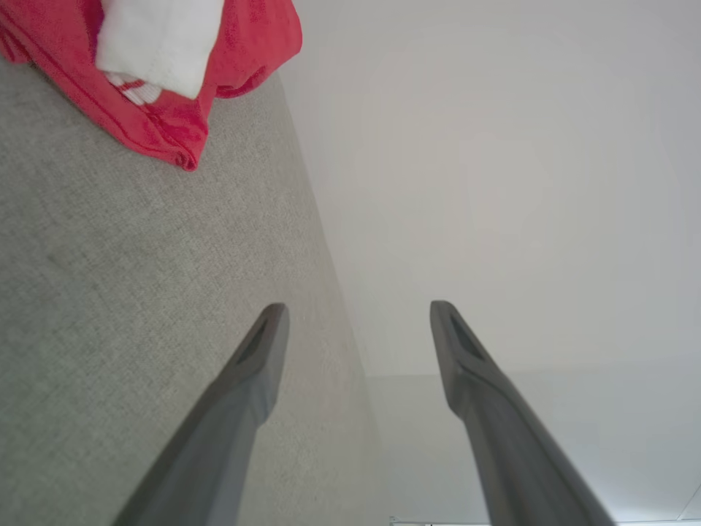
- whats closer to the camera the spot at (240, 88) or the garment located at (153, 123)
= garment located at (153, 123)
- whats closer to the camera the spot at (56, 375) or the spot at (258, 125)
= spot at (56, 375)
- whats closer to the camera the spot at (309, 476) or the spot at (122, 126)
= spot at (122, 126)
